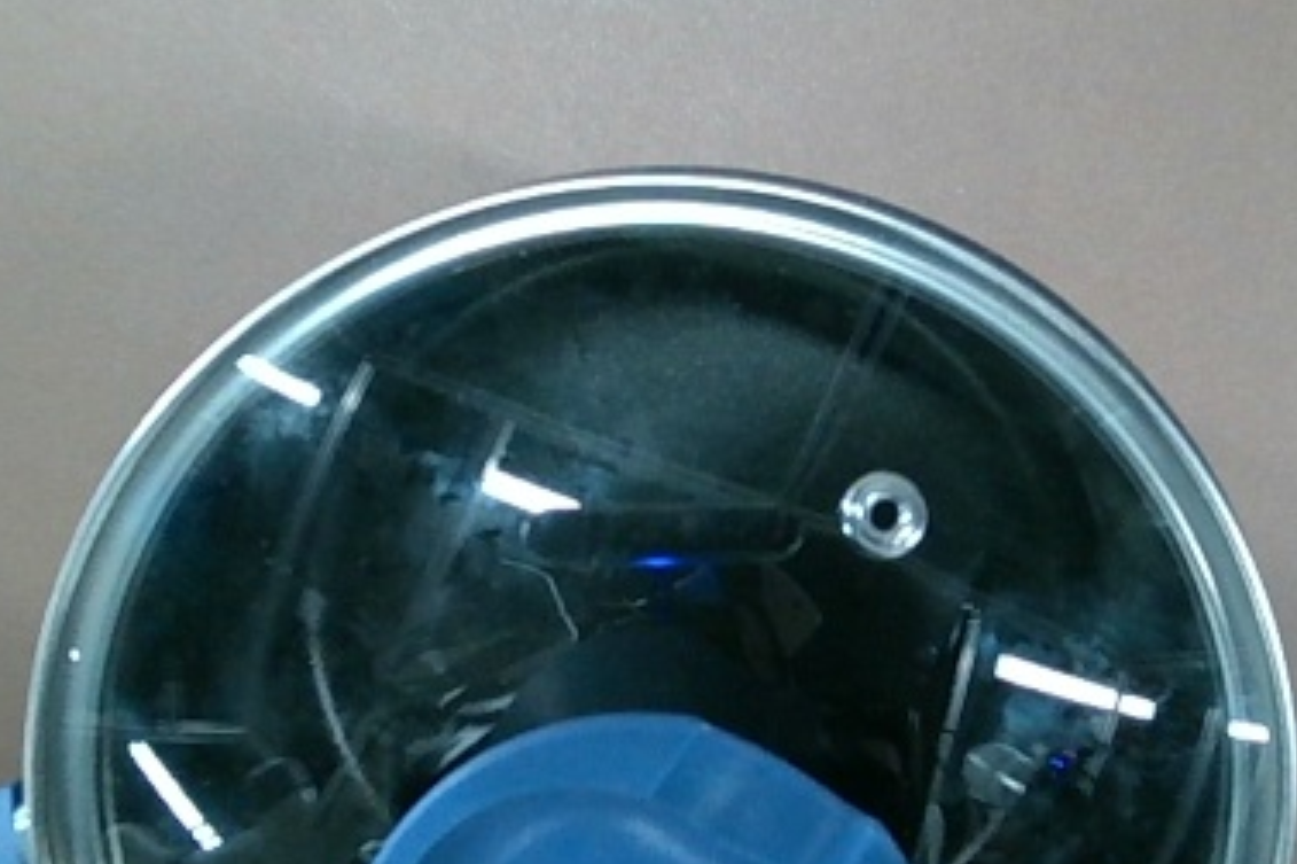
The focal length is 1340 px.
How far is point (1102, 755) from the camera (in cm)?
18.2
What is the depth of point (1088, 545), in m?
0.180
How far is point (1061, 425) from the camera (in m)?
0.177
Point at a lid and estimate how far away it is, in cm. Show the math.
Position in the image: (748, 456)
Opposite edges: (62, 575), (1278, 647)
Apparent size = √((1278 - 62)² + (647 - 575)²) = 1218 px
Real size ≈ 16.0 cm
Distance from the camera = focal length · real size / apparent size = 1340 · 16.0 / 1218 = 17.6 cm
